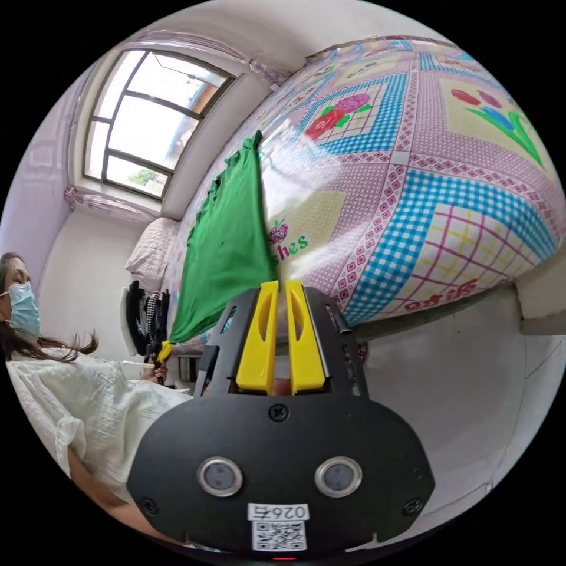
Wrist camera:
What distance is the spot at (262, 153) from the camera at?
Maybe 38.4 centimetres.
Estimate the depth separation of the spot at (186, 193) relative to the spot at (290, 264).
My estimate is 160.3 centimetres.
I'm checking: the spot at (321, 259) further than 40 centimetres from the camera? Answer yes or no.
No.
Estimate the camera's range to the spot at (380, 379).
I'd say 80.1 centimetres.
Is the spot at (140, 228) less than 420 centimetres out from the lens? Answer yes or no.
Yes.
